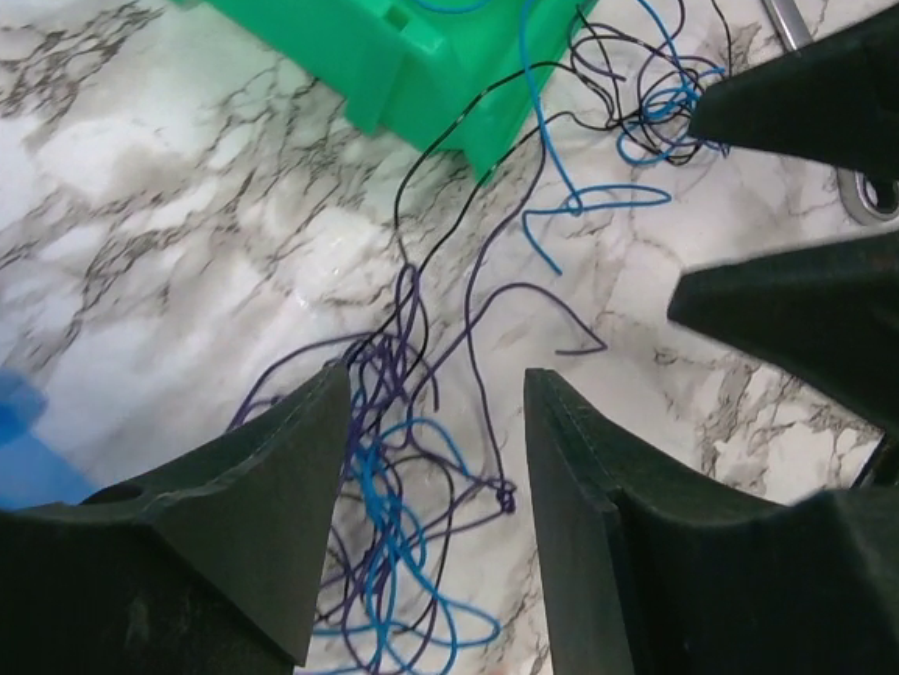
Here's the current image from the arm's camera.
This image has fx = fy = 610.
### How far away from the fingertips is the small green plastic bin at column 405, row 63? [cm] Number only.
11.1

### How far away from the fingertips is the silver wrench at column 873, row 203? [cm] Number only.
30.8

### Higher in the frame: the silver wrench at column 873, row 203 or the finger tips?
the silver wrench at column 873, row 203

